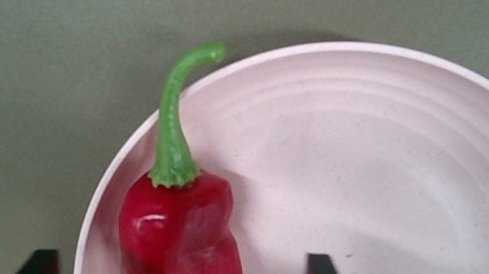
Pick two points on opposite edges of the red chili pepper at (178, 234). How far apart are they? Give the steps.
Real size ~ 3.9 cm
Edge pixels: (121, 244), (229, 227)
Apparent size = sqrt((229 - 121)**2 + (244 - 227)**2) = 109 px
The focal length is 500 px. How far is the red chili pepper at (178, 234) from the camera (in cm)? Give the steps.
Depth = focal length * real size / apparent size = 500 * 3.9 / 109 = 17.9 cm
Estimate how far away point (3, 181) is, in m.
0.219
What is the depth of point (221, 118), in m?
0.196
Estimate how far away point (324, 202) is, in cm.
20.4
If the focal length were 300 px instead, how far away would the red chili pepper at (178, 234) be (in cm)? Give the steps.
Depth = focal length * real size / apparent size = 300 * 3.9 / 109 = 10.7 cm
